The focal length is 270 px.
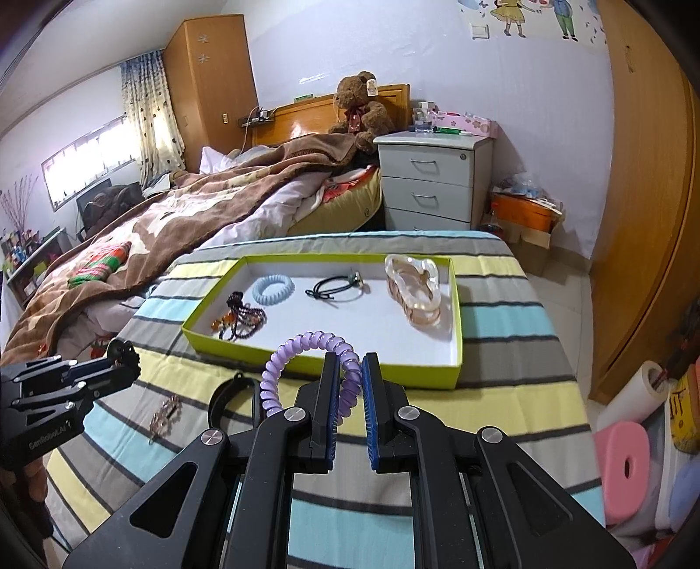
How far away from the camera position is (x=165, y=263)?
1.894ft

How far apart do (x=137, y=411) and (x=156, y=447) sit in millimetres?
59

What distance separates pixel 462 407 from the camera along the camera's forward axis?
7.25 inches

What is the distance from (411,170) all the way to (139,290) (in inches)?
38.44

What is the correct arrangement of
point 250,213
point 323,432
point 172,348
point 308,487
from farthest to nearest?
point 250,213 → point 172,348 → point 308,487 → point 323,432

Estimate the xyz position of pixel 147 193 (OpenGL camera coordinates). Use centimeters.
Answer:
(-185.6, 92.8, -185.0)

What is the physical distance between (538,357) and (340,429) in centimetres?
19.0

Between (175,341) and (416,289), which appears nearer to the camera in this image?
(416,289)

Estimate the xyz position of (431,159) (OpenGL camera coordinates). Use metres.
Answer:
(0.302, 0.487, -0.857)

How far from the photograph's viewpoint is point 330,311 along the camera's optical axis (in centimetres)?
29.0

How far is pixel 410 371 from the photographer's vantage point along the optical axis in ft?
0.629

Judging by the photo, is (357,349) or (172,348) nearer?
(357,349)

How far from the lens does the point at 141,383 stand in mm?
233

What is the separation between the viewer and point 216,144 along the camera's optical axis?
1747 mm

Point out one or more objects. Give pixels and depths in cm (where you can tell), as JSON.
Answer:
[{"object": "white nightstand", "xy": [431, 179], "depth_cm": 90.6}, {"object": "beige chain clip", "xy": [414, 288]}, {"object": "green tray", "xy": [406, 372], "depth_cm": 19.3}, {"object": "black hair tie", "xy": [337, 287]}, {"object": "purple spiral hair tie", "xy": [302, 345]}, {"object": "pale blue coil", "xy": [274, 288], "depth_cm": 33.8}]

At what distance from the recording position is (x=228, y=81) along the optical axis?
5.067ft

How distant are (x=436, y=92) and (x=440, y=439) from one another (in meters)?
1.503

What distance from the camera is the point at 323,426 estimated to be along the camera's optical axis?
0.070m
